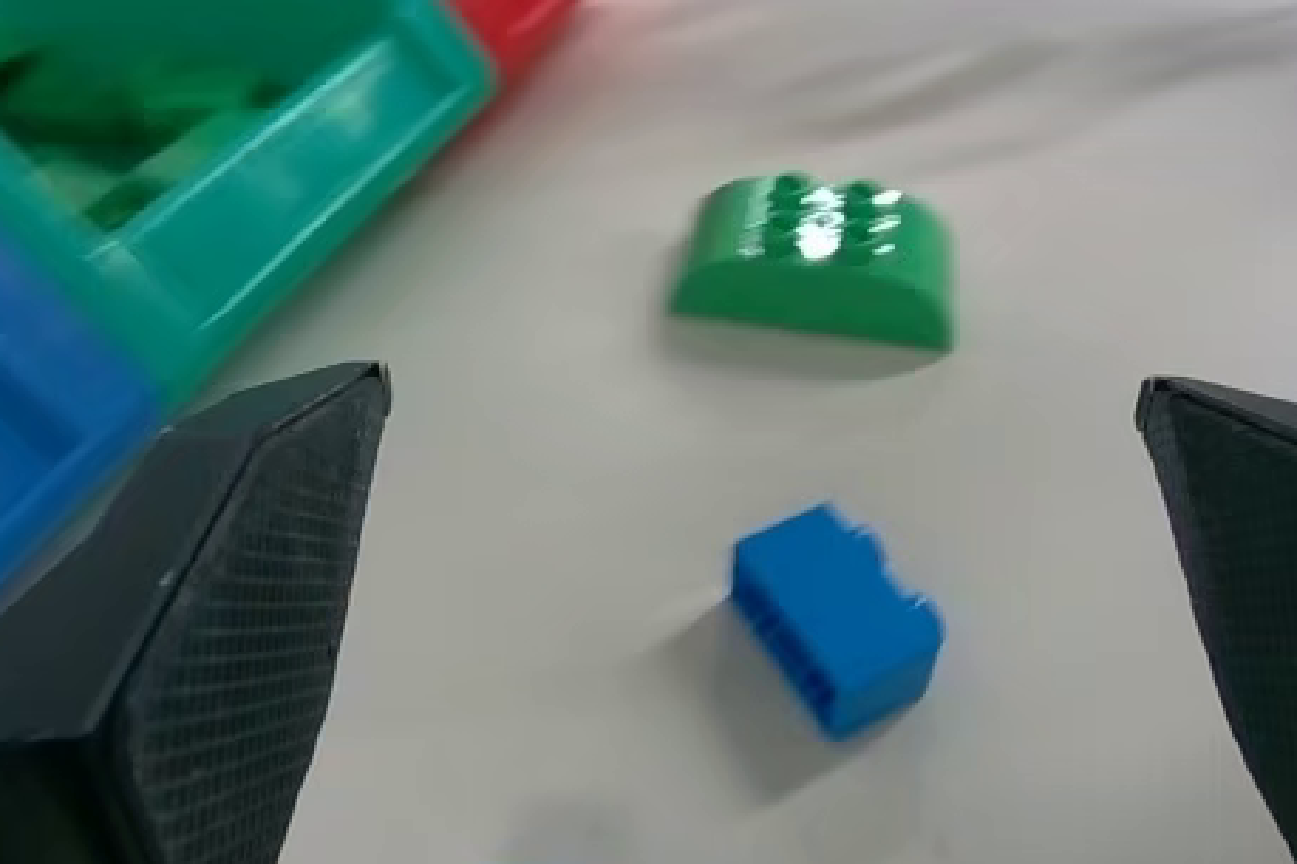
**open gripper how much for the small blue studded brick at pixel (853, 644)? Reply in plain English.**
Probably around 0.9 inches.

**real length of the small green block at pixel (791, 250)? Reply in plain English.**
close to 2.3 inches

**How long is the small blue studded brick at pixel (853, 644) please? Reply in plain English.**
I'd put the small blue studded brick at pixel (853, 644) at 1.4 inches.

